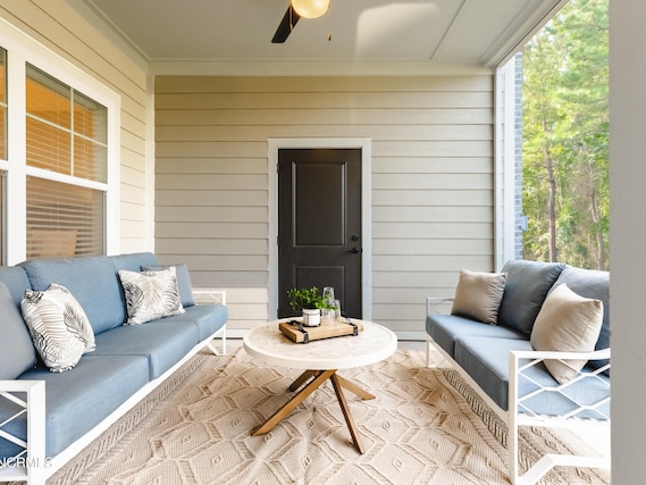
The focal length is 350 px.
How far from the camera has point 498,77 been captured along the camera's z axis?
3621 millimetres

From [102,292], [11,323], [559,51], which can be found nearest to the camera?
[11,323]

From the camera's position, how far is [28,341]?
1548 millimetres

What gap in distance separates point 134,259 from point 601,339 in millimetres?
3158

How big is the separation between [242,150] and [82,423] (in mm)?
2879

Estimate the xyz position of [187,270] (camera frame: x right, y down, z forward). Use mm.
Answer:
(-1340, 281, 3448)

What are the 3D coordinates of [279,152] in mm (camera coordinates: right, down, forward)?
(-459, -946, 3701)

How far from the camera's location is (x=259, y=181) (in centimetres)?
370

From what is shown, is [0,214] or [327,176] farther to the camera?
[327,176]

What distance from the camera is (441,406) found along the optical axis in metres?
2.25

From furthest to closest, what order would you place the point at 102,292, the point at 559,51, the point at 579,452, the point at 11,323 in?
the point at 559,51 → the point at 102,292 → the point at 579,452 → the point at 11,323

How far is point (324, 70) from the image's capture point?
3.66m

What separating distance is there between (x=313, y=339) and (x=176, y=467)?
897mm

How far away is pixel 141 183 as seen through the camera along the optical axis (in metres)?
3.56

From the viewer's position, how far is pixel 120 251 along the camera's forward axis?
10.6 ft

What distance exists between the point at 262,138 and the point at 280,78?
644mm

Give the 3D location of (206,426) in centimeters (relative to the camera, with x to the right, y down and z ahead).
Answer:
(-66, 104, 197)

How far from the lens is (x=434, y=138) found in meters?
3.70

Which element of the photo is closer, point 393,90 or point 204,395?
point 204,395

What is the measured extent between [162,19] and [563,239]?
4.05 metres

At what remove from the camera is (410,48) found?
11.3 feet

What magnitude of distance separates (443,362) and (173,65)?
3.92 meters

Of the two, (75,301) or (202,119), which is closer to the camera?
(75,301)
